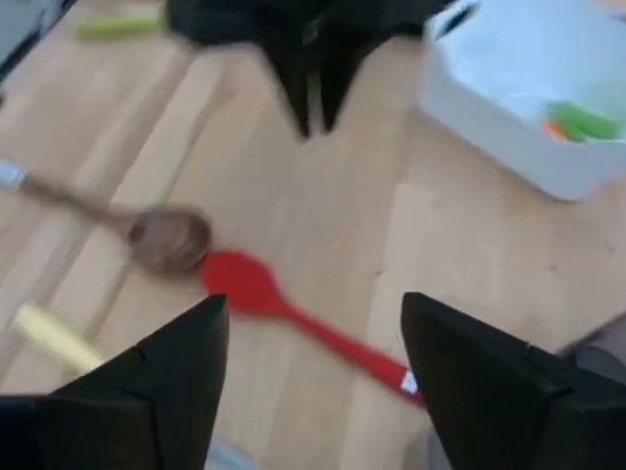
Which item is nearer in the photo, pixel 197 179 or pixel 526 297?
pixel 526 297

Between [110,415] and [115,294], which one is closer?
[110,415]

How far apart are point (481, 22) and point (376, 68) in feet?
0.35

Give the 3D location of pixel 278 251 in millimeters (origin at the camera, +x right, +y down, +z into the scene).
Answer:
(-29, 13, 338)

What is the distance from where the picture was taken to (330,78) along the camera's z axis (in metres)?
0.29

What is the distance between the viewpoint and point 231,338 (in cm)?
30.0

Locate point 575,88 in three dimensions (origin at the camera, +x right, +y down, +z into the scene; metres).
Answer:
(0.255, -0.143, 0.436)

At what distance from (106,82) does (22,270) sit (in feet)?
0.72

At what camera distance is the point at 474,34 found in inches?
17.01

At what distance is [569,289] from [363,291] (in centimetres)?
15.9

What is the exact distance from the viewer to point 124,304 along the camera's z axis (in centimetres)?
30.6

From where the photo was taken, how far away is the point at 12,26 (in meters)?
0.46

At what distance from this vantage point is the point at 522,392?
65 millimetres

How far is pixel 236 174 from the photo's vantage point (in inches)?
14.72

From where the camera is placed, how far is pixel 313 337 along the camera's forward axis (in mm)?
305

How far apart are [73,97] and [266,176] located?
224 mm

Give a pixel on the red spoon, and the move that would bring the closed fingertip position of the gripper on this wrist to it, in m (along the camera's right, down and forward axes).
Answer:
(284, 307), offset (-0.021, 0.033, 0.193)

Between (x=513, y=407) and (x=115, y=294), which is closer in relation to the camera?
(x=513, y=407)
